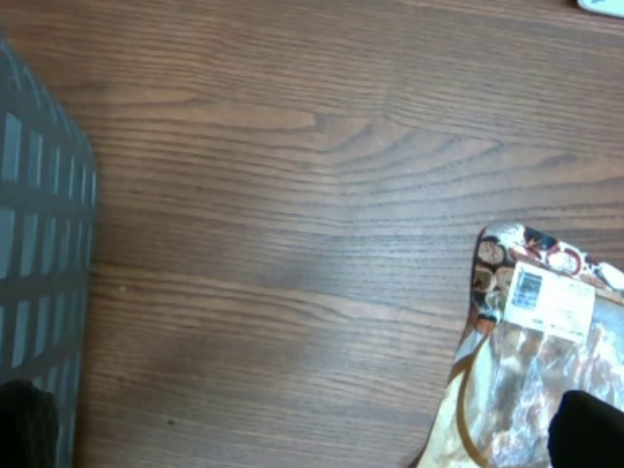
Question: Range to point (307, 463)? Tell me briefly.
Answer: Estimated at 351 mm.

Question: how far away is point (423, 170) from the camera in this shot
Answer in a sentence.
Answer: That's 366 mm.

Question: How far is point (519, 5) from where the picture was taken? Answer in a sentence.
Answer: Point (519, 5) sits about 376 mm away.

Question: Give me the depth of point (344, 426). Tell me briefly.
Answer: Roughly 353 mm.

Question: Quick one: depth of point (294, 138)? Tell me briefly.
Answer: 361 mm.

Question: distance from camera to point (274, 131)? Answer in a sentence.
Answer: It's 361 mm away.

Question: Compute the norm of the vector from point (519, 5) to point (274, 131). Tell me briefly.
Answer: roughly 198 mm

